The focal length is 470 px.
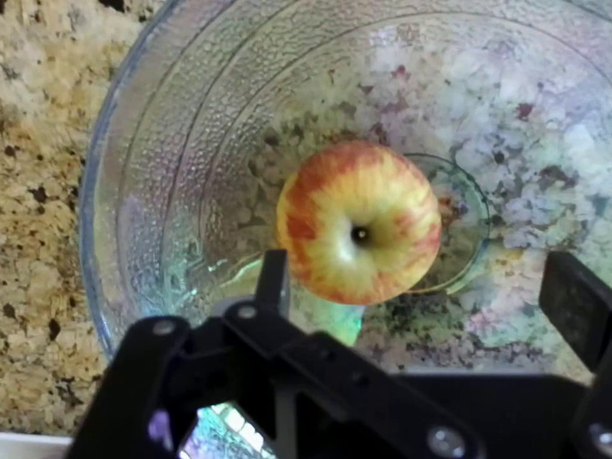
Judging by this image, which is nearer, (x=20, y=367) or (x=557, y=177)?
(x=557, y=177)

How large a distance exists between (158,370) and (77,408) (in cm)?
33.3

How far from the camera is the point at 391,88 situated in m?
0.26

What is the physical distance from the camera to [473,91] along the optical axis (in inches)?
10.01

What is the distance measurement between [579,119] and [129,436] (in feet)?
0.86

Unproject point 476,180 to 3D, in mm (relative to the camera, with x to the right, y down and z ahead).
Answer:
(99, -29, 268)

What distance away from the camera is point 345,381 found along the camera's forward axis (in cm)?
8.5

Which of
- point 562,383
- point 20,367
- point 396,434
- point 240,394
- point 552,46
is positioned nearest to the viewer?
point 396,434

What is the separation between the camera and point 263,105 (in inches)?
10.87

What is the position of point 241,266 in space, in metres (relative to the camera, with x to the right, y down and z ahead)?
(-0.042, 0.024, 0.309)

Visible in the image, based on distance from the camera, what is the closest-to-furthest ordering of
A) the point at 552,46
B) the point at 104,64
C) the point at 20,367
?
the point at 552,46 < the point at 104,64 < the point at 20,367

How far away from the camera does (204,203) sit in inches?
11.62

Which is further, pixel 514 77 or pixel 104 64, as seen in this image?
pixel 104 64

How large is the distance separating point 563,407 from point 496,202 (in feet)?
0.66

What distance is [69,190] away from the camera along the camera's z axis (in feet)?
1.05

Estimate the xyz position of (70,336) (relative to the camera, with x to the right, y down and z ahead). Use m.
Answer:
(-0.173, 0.079, 0.354)

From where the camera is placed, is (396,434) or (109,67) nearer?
(396,434)

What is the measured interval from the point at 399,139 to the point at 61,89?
21.1 cm

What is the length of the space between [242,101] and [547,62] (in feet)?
0.56

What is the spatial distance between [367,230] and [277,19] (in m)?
0.13

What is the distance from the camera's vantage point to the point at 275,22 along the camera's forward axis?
26.0cm

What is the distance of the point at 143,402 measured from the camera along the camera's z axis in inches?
3.40

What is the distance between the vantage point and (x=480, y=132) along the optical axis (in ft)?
0.85
